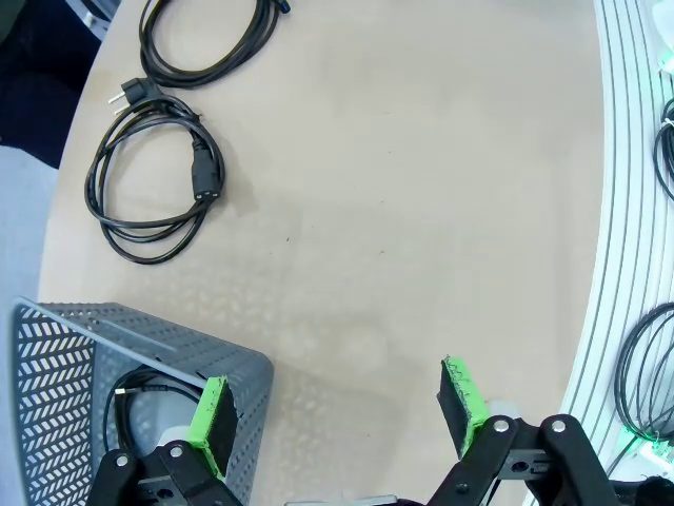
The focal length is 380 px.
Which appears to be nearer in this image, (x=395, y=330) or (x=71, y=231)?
(x=395, y=330)

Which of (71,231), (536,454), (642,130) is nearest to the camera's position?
(536,454)

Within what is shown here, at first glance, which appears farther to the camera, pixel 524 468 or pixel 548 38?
pixel 548 38

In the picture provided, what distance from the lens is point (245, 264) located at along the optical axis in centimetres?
34.0

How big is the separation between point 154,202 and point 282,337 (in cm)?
18.6

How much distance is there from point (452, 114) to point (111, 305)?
37.7cm

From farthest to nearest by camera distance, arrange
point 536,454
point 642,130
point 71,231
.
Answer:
point 71,231, point 642,130, point 536,454

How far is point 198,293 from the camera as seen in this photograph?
345mm

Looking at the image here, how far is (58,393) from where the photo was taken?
0.972 feet

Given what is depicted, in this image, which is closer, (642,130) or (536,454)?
(536,454)

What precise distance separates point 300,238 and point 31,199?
1.726m

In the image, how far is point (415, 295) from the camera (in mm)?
325

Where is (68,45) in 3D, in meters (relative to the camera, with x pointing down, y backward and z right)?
(-0.434, -0.553, -0.547)

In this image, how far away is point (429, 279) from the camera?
324mm

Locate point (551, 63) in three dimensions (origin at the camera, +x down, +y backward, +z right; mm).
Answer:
(-201, -314, 223)

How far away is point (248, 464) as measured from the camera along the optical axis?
0.298 metres

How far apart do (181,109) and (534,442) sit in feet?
1.237

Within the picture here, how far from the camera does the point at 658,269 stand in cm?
30.0

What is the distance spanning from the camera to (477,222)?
0.321 metres

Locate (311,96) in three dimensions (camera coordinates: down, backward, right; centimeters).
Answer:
(-15.2, -33.8, -2.3)

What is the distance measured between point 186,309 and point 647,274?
47.0cm

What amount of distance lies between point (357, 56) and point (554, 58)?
209 mm

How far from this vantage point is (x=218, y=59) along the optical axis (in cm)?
34.9
